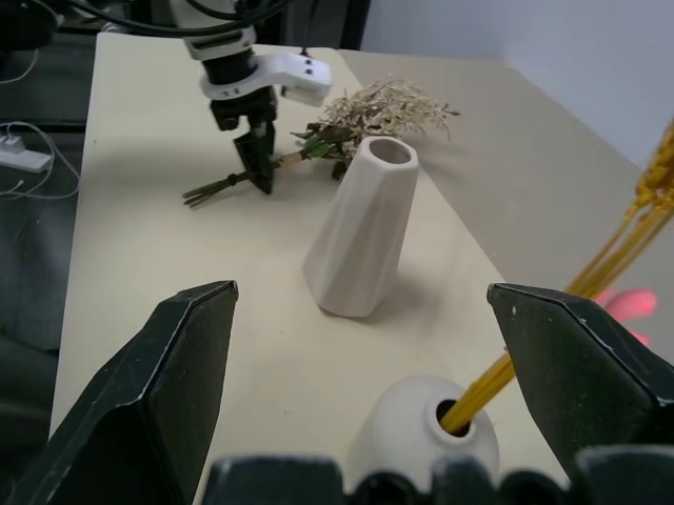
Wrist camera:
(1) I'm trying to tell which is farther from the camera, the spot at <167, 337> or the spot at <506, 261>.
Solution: Probably the spot at <506, 261>.
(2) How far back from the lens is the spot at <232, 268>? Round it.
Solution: Close to 37 centimetres.
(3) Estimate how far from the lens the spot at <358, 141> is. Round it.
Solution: 47 centimetres from the camera.
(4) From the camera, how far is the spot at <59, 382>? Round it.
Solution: The camera is 27 centimetres from the spot at <59, 382>.
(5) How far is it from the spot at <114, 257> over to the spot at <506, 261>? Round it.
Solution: Looks like 39 centimetres.
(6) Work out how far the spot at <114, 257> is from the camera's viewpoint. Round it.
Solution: I'd say 35 centimetres.
